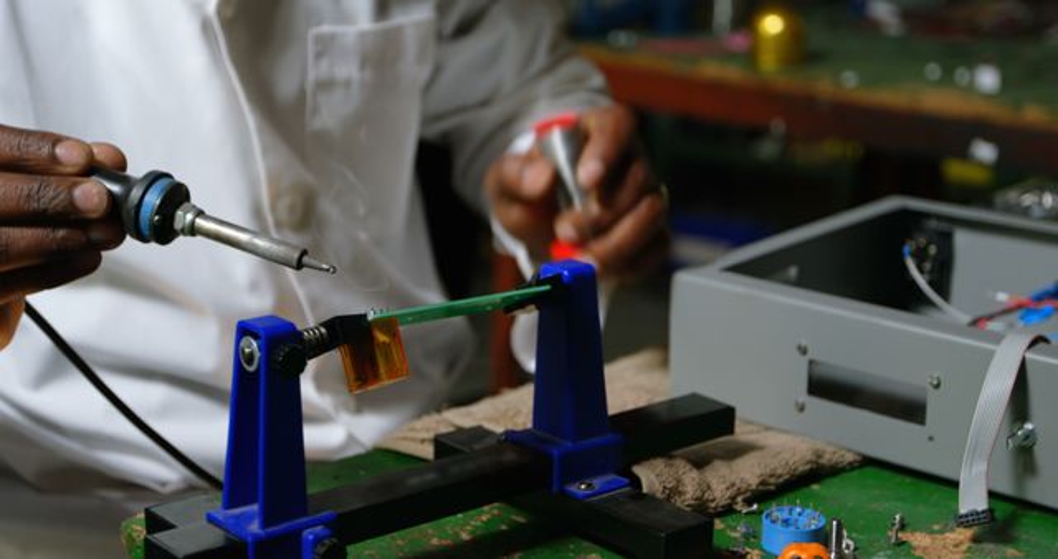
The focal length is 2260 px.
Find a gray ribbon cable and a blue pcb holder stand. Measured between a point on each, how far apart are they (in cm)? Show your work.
Gray ribbon cable: at (989, 425), depth ≈ 88.3 cm
Blue pcb holder stand: at (572, 387), depth ≈ 87.5 cm
Offset across the image ≈ 16.3 cm
Depth offset = 88.3 - 87.5 = 0.8 cm
Total distance = sqrt(offset across the image^2 + depth offset^2) = sqrt(16.3^2 + 0.8^2) = 16.3 cm
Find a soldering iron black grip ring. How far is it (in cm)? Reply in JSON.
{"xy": [138, 202], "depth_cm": 80.8}
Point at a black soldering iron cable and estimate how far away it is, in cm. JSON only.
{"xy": [118, 401], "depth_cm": 97.7}
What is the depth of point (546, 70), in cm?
124.8
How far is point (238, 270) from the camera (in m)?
1.07
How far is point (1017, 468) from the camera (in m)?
0.90
